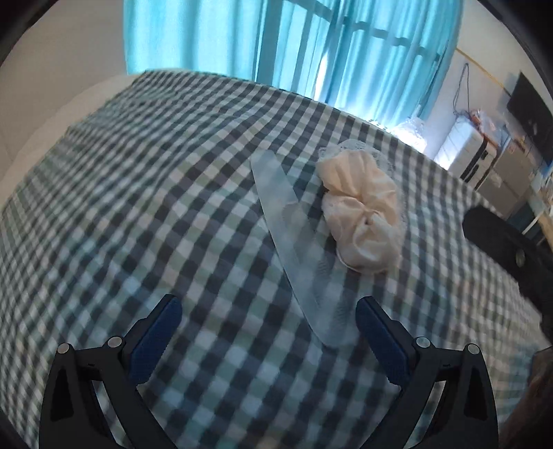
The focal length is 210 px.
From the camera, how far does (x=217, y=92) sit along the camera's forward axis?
0.210 meters

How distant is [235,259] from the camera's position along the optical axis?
11.6 cm

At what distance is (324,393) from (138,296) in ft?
0.363

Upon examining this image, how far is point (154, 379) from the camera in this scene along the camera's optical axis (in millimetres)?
78

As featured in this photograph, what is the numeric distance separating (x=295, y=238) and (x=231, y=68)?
818 mm

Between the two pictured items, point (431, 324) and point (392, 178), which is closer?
point (431, 324)

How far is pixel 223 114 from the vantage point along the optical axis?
0.188 metres

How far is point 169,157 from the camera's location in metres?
0.155

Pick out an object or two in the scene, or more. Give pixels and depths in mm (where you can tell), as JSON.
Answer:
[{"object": "cream fabric scrunchie", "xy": [359, 214], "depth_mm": 116}, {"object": "clear plastic comb", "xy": [297, 249]}, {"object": "checked cloth", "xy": [145, 193], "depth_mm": 135}]

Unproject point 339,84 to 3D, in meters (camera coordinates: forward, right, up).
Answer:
(1.339, 0.582, 1.242)

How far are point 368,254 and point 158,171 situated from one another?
159 millimetres

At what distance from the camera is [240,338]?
96 mm

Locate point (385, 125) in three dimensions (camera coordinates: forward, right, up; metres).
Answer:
(1.335, 0.931, 0.883)

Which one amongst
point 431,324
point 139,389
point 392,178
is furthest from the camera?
point 392,178

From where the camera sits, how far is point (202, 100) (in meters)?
0.201

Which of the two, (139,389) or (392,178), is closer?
(139,389)

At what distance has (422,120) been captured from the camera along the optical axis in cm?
111.6

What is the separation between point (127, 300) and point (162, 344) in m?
0.039
